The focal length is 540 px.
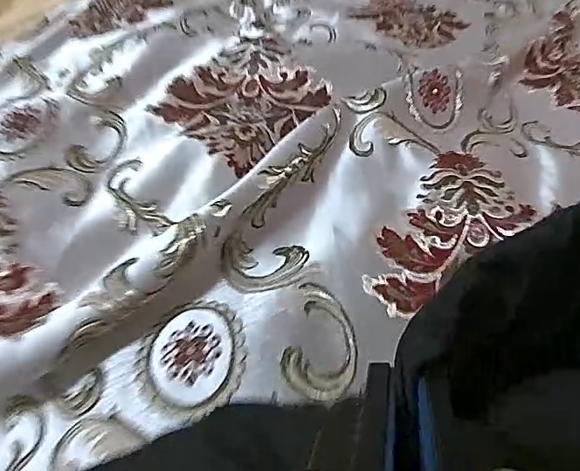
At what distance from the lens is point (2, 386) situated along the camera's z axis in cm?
26.3

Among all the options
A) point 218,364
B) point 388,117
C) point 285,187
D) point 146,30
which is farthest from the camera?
point 146,30

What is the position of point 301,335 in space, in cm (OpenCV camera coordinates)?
(0.6, 5.7, 30.6)

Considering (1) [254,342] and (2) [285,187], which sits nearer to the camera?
(1) [254,342]

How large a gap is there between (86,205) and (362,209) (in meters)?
0.198

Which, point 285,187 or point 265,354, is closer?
point 265,354

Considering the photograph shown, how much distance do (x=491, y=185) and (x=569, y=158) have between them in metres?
0.092

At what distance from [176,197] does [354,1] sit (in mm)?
444

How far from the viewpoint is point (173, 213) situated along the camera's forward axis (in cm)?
36.2

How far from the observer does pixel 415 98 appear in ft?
1.458

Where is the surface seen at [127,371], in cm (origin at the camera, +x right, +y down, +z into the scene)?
(-9.4, 7.5, 28.8)

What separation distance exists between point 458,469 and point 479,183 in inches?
13.38

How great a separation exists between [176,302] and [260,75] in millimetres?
255

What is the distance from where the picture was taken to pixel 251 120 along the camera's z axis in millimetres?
436

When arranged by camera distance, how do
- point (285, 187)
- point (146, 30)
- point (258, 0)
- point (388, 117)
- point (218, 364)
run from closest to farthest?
point (218, 364) < point (285, 187) < point (388, 117) < point (146, 30) < point (258, 0)

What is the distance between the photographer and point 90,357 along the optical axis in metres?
0.290

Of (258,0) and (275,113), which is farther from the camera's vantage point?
(258,0)

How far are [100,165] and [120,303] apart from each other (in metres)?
0.143

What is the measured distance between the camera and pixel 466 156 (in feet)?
1.331

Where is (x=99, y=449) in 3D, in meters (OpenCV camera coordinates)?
(-0.105, 0.109, 0.256)

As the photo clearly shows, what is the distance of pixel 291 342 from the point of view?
30.3 centimetres

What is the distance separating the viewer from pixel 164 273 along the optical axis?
0.319 meters

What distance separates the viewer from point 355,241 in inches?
13.90
